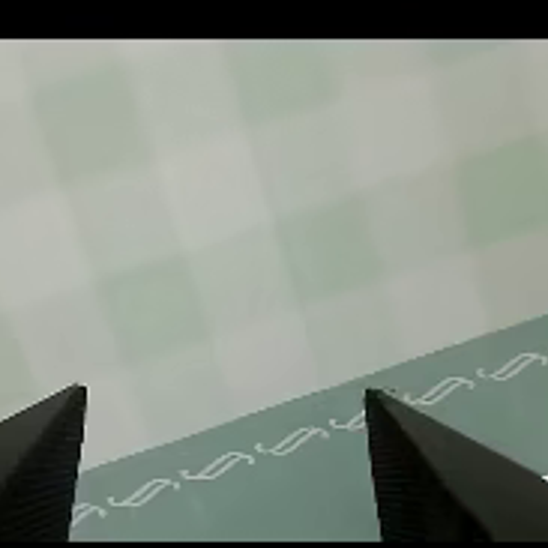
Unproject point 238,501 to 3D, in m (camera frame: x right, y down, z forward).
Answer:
(-0.016, 0.102, 0.318)

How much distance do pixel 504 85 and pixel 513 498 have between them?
0.25m

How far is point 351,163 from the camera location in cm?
29.8

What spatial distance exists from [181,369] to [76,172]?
92mm

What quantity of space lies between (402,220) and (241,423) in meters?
0.11

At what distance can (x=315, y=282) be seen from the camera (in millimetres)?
305

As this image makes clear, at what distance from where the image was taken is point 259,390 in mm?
310

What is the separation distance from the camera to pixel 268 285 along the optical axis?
0.991ft

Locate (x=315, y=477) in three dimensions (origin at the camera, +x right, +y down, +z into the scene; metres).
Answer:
(0.019, 0.091, 0.321)

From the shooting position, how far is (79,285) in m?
0.29

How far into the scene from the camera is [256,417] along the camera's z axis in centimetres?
31.2

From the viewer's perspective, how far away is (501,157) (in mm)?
307

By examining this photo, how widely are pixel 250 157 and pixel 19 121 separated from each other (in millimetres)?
90

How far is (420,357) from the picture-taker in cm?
31.8

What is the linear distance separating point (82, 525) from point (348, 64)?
8.88 inches

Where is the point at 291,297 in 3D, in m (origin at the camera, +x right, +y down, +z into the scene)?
(0.008, 0.010, 0.305)

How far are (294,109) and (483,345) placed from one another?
0.13 metres

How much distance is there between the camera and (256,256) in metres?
0.30
